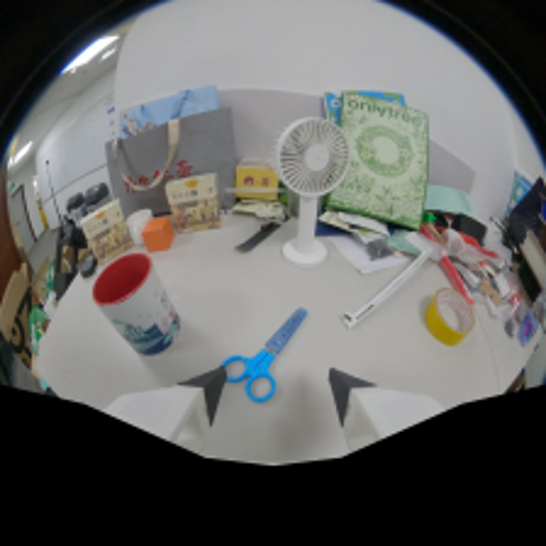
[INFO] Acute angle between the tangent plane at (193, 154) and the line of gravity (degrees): 6
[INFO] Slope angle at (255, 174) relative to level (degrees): 87
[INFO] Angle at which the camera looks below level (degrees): 42
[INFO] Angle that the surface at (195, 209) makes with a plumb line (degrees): 2
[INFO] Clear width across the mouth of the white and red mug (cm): 7.7
